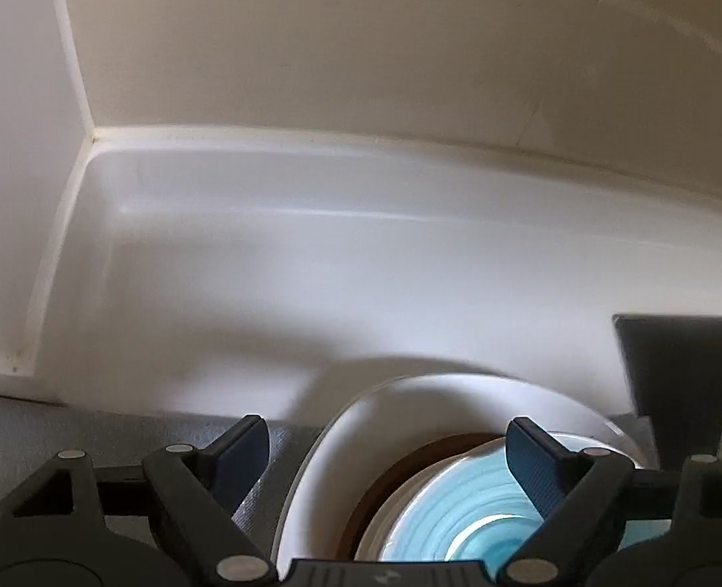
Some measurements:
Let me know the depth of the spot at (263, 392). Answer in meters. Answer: 0.259 m
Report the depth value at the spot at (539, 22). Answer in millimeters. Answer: 215 mm
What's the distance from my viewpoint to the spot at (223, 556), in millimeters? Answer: 63 mm
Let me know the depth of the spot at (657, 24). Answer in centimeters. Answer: 20.5 cm
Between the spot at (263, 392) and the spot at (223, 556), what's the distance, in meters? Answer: 0.199 m
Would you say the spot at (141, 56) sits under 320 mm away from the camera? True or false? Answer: True
